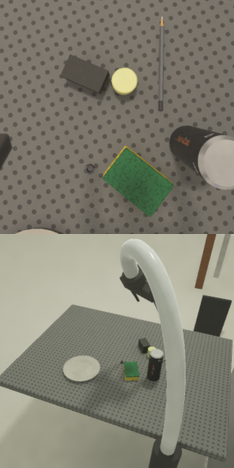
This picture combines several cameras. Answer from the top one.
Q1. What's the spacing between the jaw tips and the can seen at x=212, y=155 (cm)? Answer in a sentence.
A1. Right now, the can seen at x=212, y=155 is 16.6cm from the gripper tips.

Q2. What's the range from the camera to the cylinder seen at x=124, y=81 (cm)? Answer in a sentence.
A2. The cylinder seen at x=124, y=81 appears at a camera distance of 32.8cm.

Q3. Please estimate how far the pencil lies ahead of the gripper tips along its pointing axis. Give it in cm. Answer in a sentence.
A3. The pencil lies ahead of the gripper tips, along the gripper axis, by 26.5cm.

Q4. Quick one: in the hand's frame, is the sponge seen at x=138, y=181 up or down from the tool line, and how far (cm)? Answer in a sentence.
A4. In the gripper's frame, the sponge seen at x=138, y=181's up/down displacement from the approach line is 20.8cm down.

